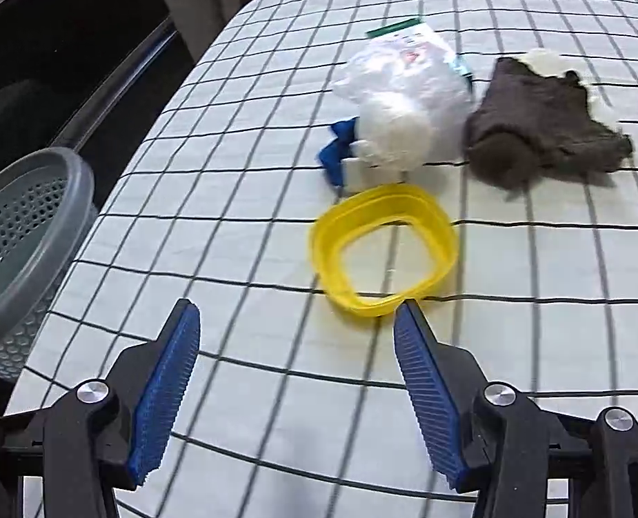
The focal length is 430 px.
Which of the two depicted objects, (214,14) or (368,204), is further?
(214,14)

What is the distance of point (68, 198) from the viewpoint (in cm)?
31.1

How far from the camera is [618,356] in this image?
6.15 inches

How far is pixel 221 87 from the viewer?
39.5cm

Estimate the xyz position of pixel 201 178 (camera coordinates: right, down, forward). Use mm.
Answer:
(-89, -60, 310)

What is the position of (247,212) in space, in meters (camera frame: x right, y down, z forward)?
(-0.047, -0.031, 0.276)

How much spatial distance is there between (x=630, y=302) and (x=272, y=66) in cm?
36.9

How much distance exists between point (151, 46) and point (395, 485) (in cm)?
89.3

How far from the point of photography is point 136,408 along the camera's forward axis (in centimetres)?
7.6

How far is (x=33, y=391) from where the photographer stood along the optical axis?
0.23m

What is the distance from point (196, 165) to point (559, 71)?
0.29 m

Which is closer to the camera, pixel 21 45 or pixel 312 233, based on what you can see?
pixel 312 233

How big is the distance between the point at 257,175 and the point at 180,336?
20.8cm

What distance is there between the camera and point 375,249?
23.2 cm

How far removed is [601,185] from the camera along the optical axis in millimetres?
211

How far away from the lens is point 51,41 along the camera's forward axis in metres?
0.53

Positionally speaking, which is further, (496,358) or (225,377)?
(225,377)
